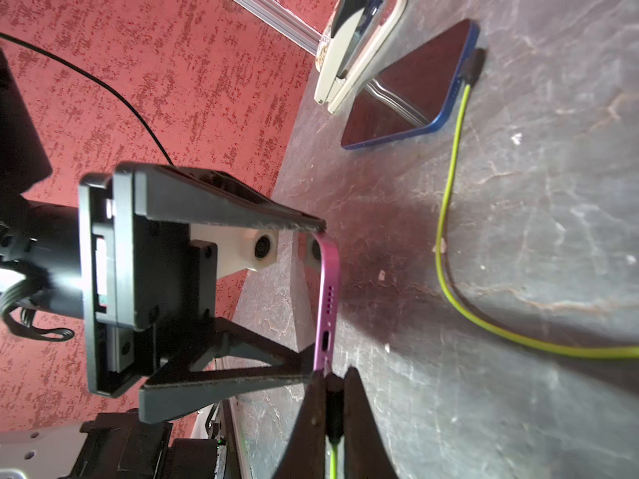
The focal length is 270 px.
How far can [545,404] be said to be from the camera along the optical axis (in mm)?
88

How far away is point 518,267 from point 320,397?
0.300ft

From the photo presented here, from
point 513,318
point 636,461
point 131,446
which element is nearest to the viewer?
point 636,461

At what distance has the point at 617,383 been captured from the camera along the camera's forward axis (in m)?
0.075

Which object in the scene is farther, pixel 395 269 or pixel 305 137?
pixel 305 137

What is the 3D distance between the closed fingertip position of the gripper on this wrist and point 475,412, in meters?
0.061

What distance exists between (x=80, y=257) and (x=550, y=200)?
0.212m

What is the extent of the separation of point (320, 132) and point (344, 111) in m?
0.081

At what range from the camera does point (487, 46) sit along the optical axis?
0.516ft

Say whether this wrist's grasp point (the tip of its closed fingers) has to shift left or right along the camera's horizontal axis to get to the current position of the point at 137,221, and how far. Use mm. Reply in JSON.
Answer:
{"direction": "left", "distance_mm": 82}

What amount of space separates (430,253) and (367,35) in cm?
28.3

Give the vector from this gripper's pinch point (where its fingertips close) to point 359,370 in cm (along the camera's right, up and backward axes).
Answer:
(2.2, -3.1, -8.1)

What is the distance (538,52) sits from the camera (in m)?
0.125

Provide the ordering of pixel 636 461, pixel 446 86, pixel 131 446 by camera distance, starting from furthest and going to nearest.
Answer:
pixel 131 446
pixel 446 86
pixel 636 461

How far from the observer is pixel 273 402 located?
28.1 centimetres

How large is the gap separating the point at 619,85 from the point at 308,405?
0.149m

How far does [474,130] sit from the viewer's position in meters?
0.148

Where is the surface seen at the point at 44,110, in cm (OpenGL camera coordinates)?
(-50.0, 22.0, -50.4)

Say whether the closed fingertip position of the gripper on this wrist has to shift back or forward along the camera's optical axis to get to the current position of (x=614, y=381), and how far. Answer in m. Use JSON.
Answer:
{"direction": "back", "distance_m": 0.021}

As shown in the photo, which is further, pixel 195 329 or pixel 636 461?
pixel 195 329

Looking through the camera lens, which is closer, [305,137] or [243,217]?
[243,217]

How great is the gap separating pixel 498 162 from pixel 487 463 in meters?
0.120

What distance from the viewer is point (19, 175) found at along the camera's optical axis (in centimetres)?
14.5

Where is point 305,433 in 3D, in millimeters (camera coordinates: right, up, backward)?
(-3, -45, -68)

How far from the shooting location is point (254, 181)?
2.159 feet

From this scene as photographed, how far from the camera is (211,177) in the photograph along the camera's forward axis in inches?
5.88

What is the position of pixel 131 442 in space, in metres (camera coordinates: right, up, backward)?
(-0.195, -0.197, -0.292)
